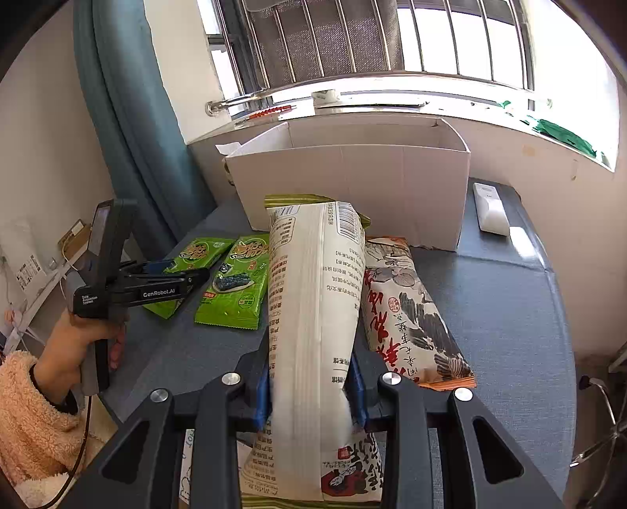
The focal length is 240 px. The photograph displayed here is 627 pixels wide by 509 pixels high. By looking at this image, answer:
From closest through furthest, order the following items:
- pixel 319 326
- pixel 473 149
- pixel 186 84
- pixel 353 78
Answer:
pixel 319 326 < pixel 473 149 < pixel 186 84 < pixel 353 78

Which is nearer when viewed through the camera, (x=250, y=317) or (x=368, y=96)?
(x=250, y=317)

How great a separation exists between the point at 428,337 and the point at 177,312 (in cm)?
26.4

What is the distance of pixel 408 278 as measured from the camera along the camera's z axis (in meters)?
0.18

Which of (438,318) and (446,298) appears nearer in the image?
(438,318)

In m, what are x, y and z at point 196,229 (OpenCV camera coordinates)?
(-0.214, -0.049, 0.408)

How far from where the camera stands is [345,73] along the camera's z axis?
0.72 metres

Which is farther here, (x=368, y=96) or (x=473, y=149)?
(x=368, y=96)

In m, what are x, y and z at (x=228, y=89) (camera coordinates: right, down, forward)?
(-0.350, -0.708, 0.808)

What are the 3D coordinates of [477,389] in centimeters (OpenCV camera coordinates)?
(12.7, 10.0, 13.3)

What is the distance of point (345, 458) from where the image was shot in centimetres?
6.3

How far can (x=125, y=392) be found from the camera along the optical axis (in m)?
0.17

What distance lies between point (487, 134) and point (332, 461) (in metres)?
0.52

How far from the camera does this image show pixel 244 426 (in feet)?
0.20

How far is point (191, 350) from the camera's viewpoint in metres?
0.21

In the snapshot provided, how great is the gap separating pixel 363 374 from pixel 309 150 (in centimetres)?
22.1

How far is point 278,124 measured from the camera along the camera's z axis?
1.654 feet

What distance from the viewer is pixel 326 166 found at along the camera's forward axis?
242mm

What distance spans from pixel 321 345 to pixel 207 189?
770 mm

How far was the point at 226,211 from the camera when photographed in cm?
43.0

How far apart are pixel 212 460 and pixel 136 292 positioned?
201 mm

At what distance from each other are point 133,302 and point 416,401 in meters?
0.23

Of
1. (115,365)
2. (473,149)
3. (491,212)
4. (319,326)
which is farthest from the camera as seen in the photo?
(473,149)
